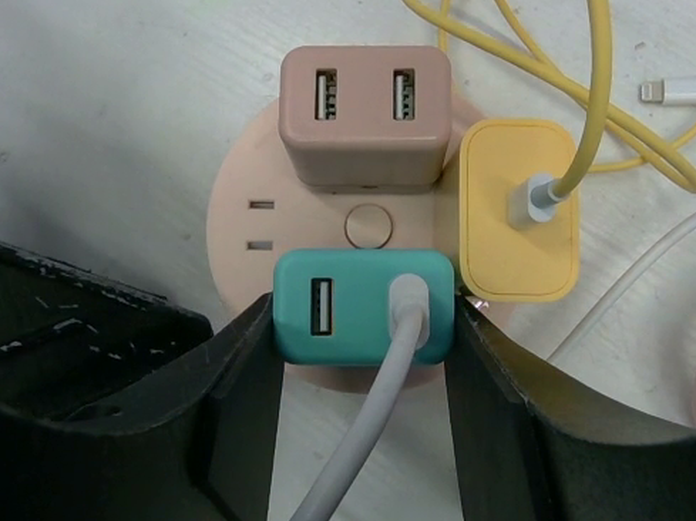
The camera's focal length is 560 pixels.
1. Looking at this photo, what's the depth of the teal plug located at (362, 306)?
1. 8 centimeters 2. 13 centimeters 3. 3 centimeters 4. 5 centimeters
2
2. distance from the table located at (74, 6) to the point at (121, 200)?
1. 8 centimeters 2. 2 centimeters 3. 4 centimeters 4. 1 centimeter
1
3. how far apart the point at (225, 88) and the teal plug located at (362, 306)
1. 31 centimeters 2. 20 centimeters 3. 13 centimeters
3
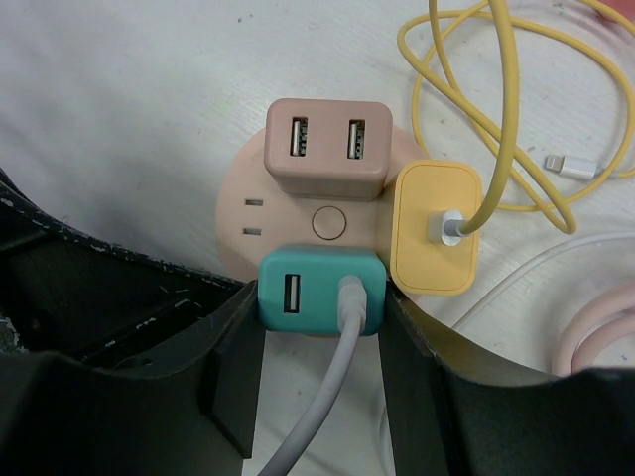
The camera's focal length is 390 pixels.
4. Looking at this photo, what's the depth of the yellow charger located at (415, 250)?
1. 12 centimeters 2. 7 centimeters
1
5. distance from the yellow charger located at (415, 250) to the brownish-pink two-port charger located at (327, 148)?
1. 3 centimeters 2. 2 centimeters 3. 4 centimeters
3
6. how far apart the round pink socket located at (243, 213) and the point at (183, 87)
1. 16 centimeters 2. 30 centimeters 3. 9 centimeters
3
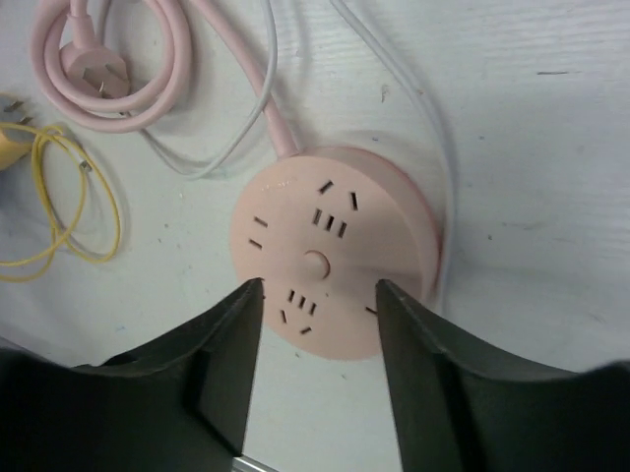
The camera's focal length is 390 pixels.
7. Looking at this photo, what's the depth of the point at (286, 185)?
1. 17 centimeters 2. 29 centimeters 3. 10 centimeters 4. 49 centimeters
1
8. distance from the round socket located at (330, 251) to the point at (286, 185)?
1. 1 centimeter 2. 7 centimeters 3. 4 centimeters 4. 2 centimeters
3
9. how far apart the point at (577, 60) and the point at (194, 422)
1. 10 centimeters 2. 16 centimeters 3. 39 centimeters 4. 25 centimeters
2
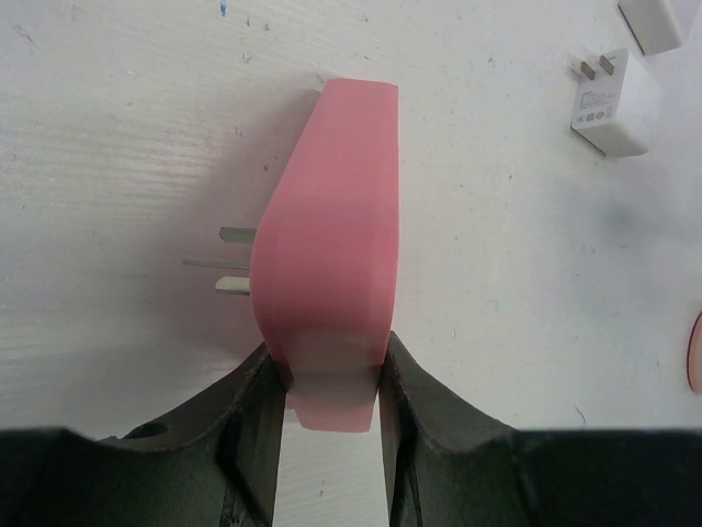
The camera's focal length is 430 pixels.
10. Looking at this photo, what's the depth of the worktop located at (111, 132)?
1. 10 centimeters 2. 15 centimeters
2
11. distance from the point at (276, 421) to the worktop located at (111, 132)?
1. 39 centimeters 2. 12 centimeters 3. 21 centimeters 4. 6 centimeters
2
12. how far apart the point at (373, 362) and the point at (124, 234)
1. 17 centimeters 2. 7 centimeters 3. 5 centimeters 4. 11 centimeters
4
